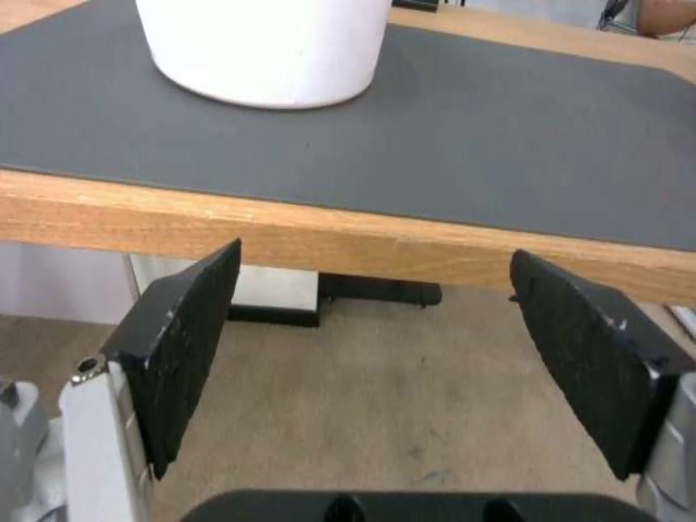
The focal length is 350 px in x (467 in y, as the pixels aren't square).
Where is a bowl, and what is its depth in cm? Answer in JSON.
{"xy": [264, 48], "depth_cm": 21.7}
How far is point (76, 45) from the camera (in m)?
0.281
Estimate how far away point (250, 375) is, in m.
1.013
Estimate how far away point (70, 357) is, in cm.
101.6
